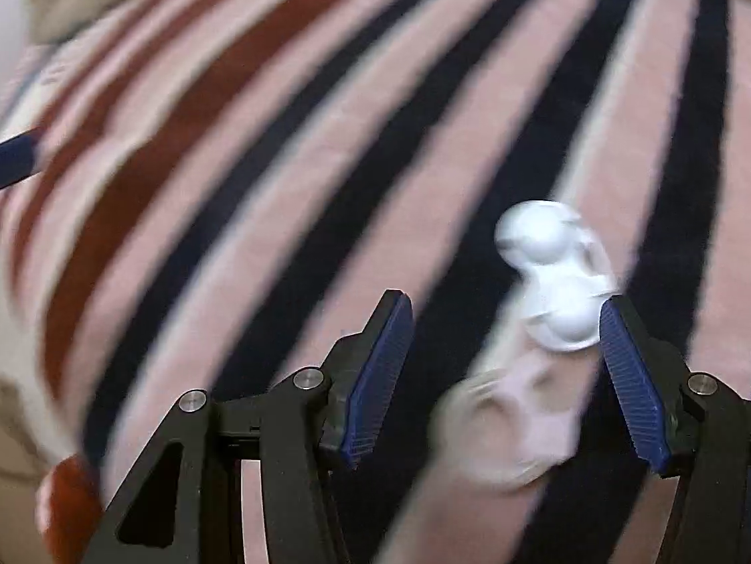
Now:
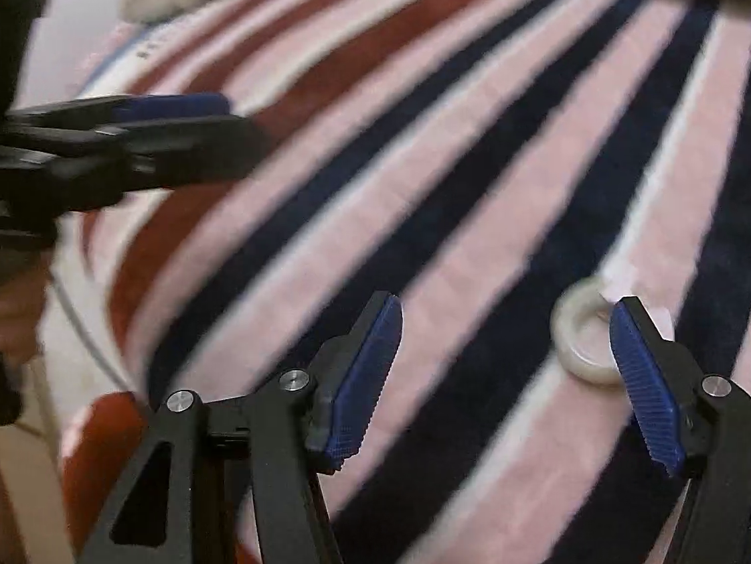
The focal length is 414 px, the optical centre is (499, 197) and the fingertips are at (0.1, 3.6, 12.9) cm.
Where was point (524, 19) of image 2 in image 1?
out of view
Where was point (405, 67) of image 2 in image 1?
[286, 72]
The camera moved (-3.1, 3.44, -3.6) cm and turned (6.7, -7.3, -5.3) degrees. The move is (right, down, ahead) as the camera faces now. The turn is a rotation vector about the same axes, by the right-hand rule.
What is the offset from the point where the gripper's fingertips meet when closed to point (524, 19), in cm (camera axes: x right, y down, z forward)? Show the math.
Match in image 1: out of view, so can't triangulate
Depth ≈ 32.3 cm
Right of the camera ≈ 2.1 cm
Down from the camera ≈ -14.8 cm
Offset = (right, down, depth) - fingertips = (2.1, -14.8, 32.3) - (0.1, 3.6, 12.9) = (2.0, -18.4, 19.4) cm
Would closing now pinch that exact spot? no
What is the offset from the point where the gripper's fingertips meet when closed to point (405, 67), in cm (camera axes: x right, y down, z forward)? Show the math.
Match in image 1: (286, 72)
Lens distortion: too large to triangulate
Depth ≈ 28.7 cm
Right of the camera ≈ -6.9 cm
Down from the camera ≈ -9.4 cm
Offset = (right, down, depth) - fingertips = (-6.9, -9.4, 28.7) - (0.1, 3.6, 12.9) = (-7.0, -13.0, 15.8) cm
Would closing now pinch that exact spot? no
